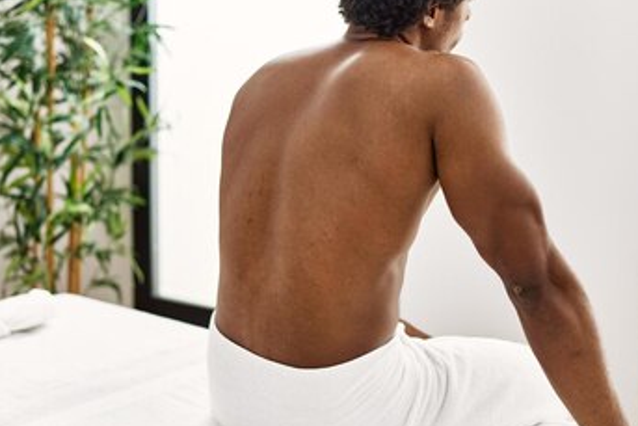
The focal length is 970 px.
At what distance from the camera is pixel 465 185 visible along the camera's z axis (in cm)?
142

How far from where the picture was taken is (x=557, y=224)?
2.52 m

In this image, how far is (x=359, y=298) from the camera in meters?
1.47

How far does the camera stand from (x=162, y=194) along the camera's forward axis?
3476mm

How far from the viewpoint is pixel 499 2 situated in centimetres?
253

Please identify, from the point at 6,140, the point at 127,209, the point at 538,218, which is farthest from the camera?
the point at 127,209

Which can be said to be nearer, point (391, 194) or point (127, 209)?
point (391, 194)

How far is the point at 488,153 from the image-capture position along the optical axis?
141cm

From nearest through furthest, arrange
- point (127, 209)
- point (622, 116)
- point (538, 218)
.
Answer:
point (538, 218) < point (622, 116) < point (127, 209)

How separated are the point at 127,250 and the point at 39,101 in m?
0.78

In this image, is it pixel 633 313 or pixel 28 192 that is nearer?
pixel 633 313

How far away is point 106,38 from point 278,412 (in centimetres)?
216

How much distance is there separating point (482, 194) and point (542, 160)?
115cm

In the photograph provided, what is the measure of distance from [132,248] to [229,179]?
206 centimetres

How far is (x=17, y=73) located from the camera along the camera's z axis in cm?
293

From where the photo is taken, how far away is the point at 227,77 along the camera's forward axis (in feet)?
10.6

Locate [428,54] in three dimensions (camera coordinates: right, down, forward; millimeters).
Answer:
(163, -236, 1459)

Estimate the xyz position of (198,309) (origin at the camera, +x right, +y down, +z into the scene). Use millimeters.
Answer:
(-420, 335, 3364)

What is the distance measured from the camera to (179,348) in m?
2.06

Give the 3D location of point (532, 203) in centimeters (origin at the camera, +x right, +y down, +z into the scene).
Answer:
(31, -1, 142)

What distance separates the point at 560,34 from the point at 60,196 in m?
1.61

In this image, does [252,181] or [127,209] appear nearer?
[252,181]

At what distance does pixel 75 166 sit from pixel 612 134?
5.32 feet
